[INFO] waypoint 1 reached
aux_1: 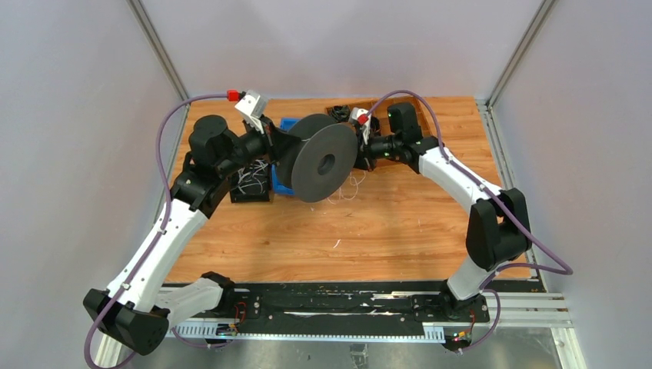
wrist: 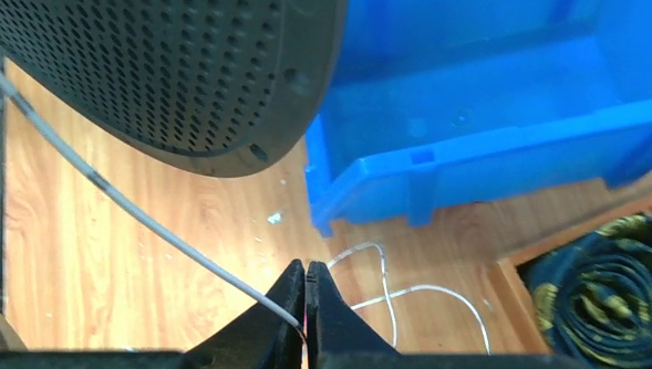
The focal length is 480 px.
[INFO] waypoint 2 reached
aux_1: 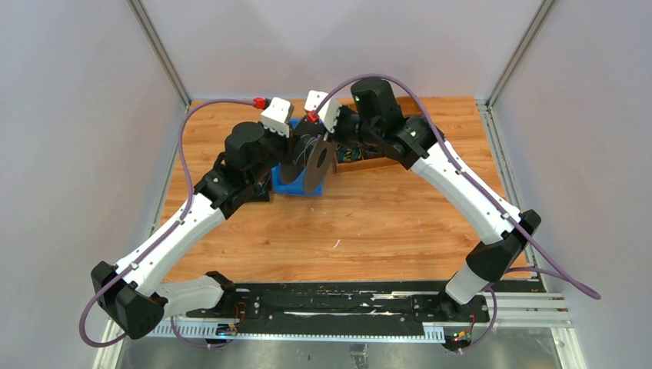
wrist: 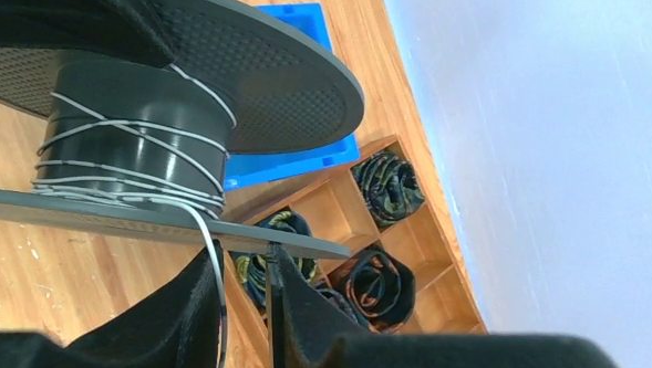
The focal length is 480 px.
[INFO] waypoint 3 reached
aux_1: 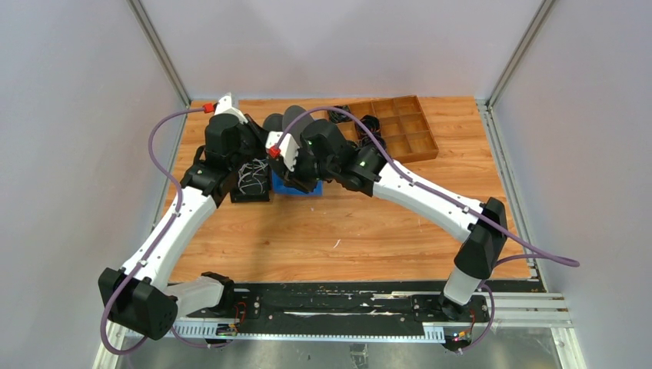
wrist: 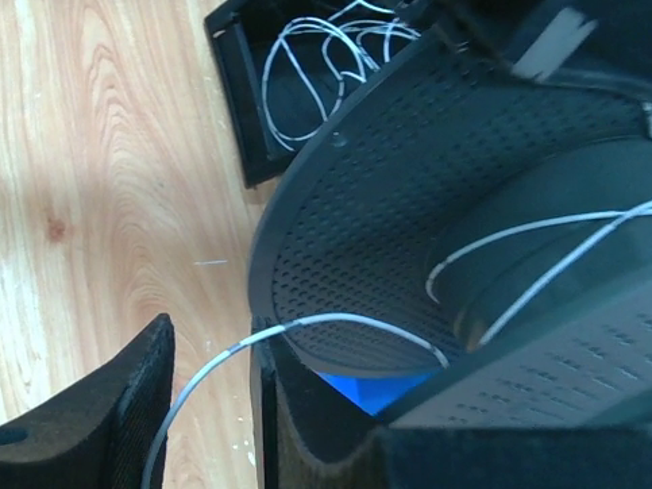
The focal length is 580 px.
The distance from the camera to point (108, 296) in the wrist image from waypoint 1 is thirty-five centimetres.
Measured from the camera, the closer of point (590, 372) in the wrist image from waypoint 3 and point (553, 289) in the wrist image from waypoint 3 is point (590, 372) in the wrist image from waypoint 3.
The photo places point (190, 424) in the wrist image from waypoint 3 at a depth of thirty-seven centimetres.
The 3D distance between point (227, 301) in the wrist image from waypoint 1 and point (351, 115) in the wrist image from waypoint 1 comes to seventeen centimetres.
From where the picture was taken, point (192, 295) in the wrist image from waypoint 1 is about thirty-four centimetres away.
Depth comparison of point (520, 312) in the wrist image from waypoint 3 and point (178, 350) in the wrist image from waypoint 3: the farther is point (178, 350) in the wrist image from waypoint 3.
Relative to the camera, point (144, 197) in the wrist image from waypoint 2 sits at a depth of seventeen centimetres.
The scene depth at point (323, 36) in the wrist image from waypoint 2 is forty-five centimetres.
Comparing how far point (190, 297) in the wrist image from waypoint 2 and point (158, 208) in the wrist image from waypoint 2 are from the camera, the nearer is point (190, 297) in the wrist image from waypoint 2.
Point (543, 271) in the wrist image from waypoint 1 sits twenty-five centimetres from the camera.
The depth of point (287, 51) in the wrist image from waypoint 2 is sixteen centimetres.
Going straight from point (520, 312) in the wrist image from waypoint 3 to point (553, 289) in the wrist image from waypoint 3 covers one centimetre.
